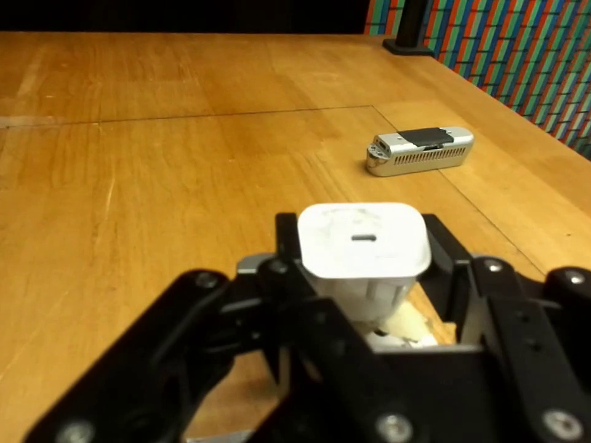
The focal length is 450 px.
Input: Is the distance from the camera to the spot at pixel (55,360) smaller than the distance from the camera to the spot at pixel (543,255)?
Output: yep
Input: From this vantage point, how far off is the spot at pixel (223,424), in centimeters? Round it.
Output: 17
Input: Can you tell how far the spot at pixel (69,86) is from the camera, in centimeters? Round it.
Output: 40
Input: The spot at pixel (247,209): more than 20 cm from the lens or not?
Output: yep
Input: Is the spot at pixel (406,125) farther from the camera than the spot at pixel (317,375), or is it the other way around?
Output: spot at pixel (406,125)
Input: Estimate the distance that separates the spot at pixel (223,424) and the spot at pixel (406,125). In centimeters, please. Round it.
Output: 31
